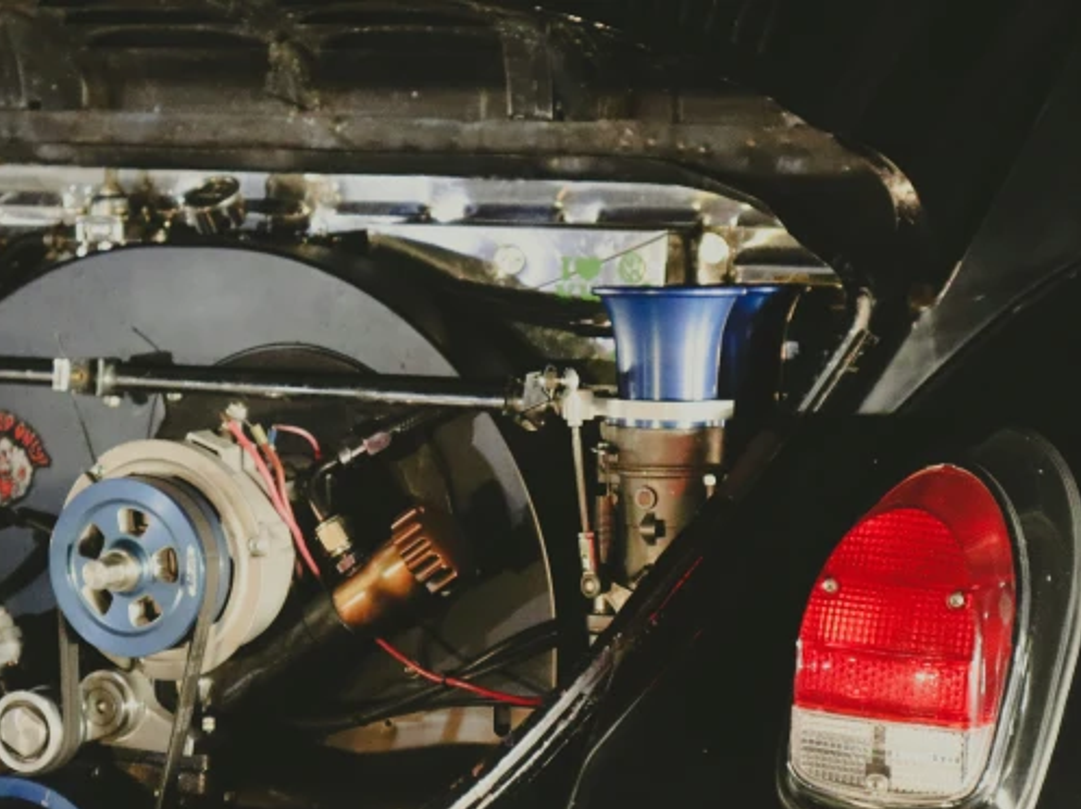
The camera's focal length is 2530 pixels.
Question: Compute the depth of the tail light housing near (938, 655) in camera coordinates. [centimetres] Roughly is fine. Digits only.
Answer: 119

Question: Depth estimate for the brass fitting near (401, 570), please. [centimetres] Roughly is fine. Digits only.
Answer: 156

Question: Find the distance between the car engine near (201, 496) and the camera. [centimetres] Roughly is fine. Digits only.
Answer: 153

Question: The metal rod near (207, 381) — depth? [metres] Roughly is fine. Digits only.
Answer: 1.56

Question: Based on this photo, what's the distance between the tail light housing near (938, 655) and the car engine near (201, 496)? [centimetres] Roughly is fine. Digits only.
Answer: 52

